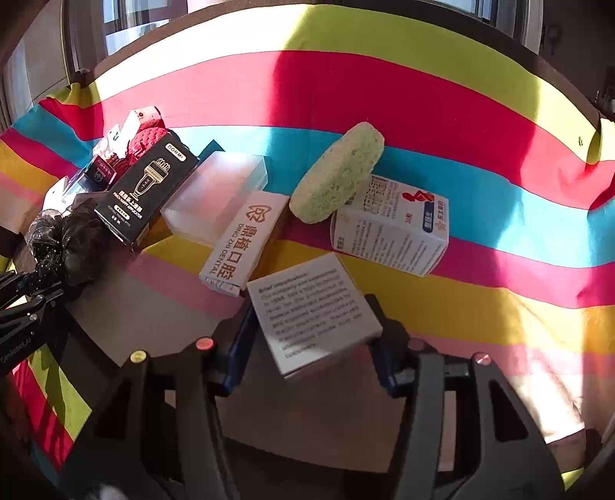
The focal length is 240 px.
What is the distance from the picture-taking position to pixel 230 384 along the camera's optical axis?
0.067 metres

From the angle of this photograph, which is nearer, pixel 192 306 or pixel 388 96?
pixel 192 306

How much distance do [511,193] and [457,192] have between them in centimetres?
6.6

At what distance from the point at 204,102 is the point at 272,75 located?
99mm

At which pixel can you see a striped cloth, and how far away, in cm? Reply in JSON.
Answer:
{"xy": [346, 84], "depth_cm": 18.1}

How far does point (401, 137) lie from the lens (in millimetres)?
194

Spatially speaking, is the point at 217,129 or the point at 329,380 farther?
the point at 217,129

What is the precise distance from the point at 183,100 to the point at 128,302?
0.253m

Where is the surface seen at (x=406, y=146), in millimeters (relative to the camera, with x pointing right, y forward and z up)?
(89, 196, 87)

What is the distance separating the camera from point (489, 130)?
0.157 meters

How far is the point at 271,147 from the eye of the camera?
239 mm

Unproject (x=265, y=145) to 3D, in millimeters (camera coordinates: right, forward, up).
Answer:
(-50, 239, 102)

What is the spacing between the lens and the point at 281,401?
9.9 cm

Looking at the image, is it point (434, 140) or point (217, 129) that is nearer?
point (434, 140)

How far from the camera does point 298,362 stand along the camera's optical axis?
7.9 cm

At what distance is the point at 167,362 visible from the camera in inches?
2.65

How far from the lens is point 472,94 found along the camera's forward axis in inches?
5.70

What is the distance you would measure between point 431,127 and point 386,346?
0.631 ft
